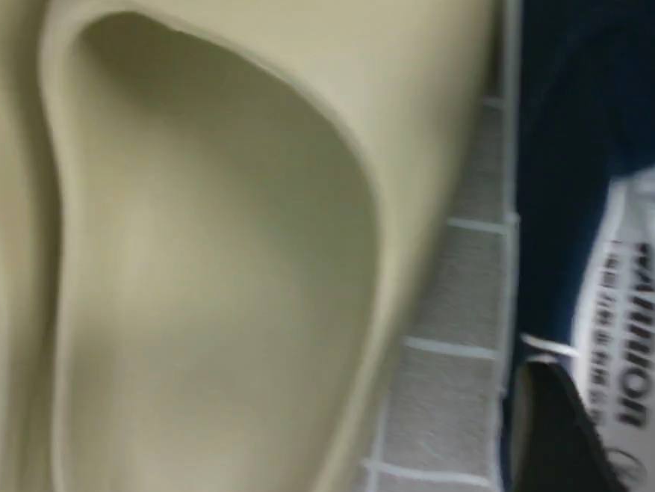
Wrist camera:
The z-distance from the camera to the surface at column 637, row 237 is 209 millimeters.
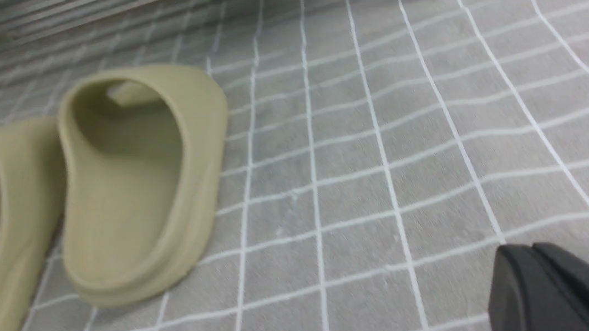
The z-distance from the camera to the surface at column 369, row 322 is 258 millimeters.
